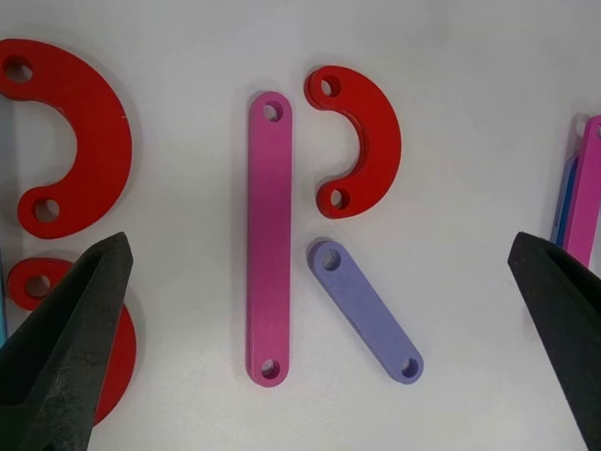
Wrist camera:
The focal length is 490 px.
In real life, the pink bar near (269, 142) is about 5 inches long.
